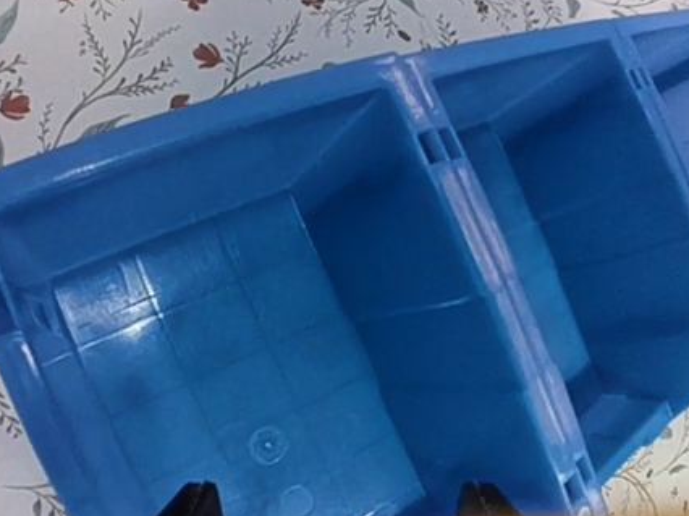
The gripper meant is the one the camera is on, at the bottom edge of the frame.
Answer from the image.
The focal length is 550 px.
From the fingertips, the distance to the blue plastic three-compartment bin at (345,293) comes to 172 millimeters.
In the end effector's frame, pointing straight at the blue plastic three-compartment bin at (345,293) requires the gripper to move down.
